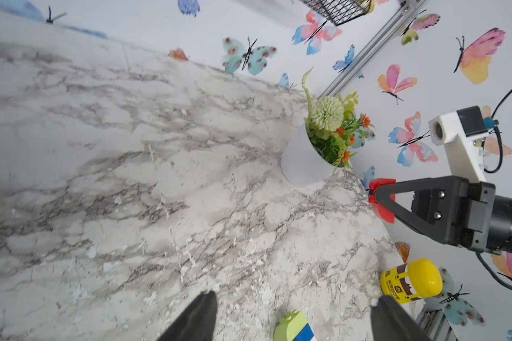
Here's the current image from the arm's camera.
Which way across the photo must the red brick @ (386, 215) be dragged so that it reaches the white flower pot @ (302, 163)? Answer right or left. Left.
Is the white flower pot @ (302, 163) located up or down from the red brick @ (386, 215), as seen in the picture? Up.
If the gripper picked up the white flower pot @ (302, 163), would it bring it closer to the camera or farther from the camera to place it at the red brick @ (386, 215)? Closer.
